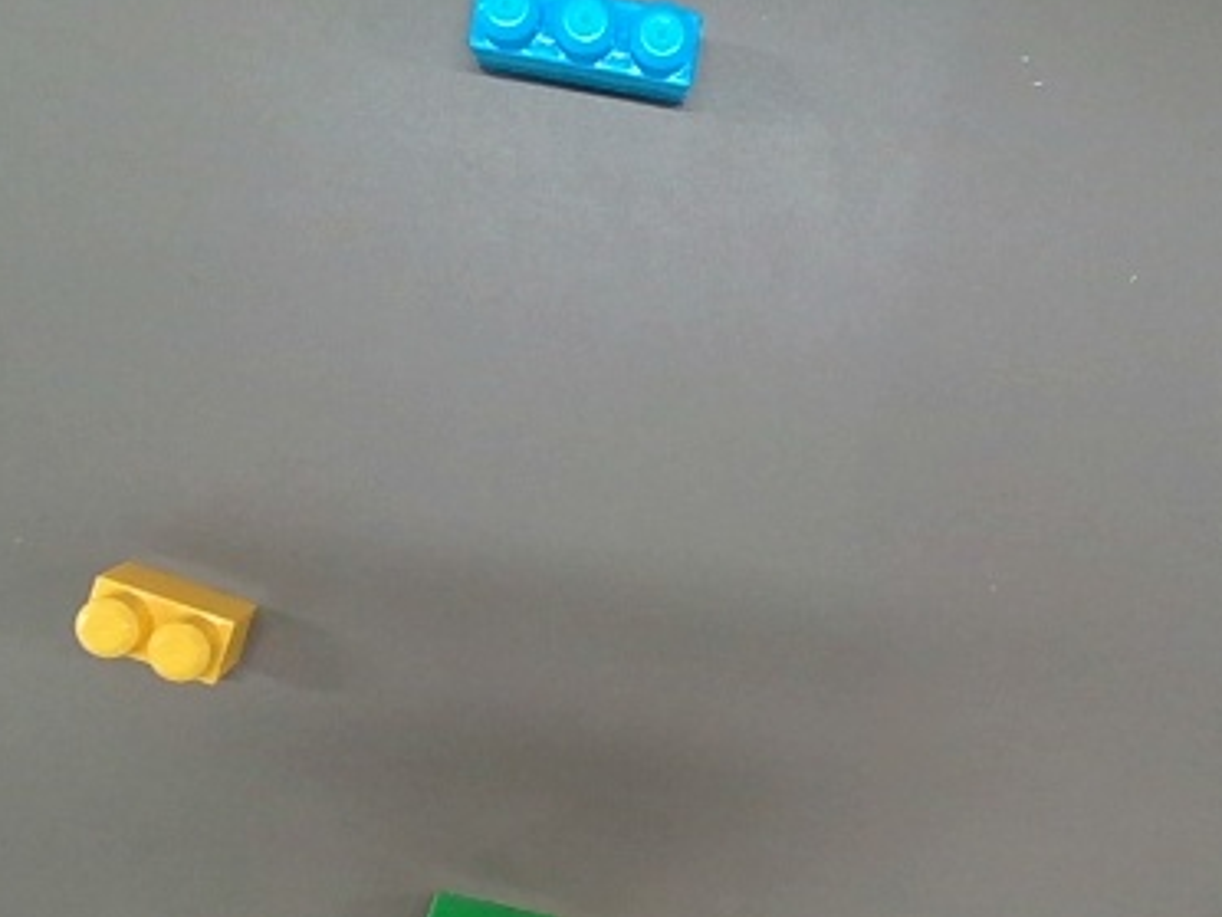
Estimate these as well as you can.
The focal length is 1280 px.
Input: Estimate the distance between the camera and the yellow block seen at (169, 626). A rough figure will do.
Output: 545 mm.
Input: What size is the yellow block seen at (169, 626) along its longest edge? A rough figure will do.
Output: 67 mm.
